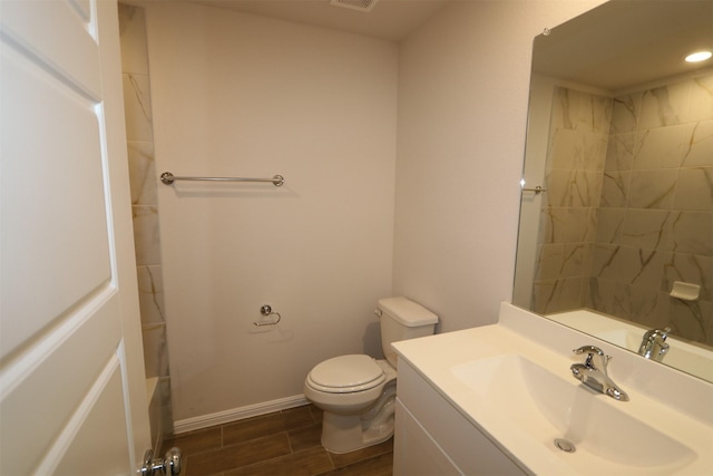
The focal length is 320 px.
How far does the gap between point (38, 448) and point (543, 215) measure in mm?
1406

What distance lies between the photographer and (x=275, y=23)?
1782mm

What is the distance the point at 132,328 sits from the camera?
2.34 feet

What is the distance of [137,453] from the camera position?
2.26 ft

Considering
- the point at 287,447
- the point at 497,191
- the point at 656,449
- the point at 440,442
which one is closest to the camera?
the point at 656,449

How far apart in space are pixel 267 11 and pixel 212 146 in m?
0.78

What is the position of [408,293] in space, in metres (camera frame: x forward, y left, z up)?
(2.06, -0.34, -0.36)

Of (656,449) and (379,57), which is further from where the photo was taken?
(379,57)

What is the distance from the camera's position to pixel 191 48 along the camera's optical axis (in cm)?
165

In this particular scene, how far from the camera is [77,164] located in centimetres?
47

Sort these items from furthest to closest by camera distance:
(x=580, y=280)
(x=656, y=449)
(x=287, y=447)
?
(x=287, y=447) > (x=580, y=280) > (x=656, y=449)

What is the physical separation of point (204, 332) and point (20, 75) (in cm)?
177

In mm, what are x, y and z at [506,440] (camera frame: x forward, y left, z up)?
(720, -341, -462)

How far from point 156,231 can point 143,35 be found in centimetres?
98

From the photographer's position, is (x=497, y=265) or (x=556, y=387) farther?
(x=497, y=265)

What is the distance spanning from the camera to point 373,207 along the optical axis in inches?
84.5

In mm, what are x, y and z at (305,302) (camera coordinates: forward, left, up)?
(2062, 330, -421)

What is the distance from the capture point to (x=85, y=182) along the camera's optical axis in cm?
49

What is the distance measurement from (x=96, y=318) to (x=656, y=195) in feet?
4.43

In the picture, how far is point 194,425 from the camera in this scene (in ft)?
6.23

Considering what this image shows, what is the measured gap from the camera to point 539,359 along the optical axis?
3.55ft

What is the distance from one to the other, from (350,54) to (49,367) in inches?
81.4

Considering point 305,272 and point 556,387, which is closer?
point 556,387
